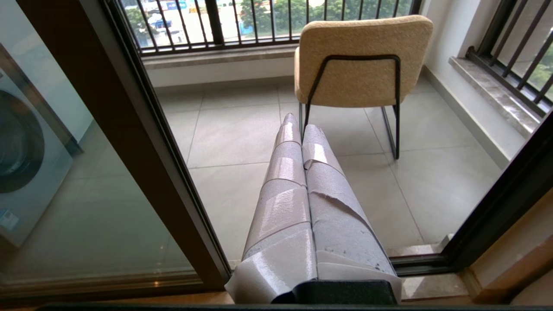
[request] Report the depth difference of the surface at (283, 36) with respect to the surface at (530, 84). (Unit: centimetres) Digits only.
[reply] 65
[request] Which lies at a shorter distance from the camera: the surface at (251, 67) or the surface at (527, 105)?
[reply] surface at (527, 105)
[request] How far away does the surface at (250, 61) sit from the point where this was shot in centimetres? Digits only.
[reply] 205
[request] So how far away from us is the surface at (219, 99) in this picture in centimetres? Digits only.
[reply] 205
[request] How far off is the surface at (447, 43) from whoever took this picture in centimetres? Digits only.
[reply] 190
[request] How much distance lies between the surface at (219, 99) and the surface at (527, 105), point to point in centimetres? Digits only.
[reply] 181
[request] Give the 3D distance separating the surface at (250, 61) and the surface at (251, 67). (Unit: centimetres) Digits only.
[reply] 4
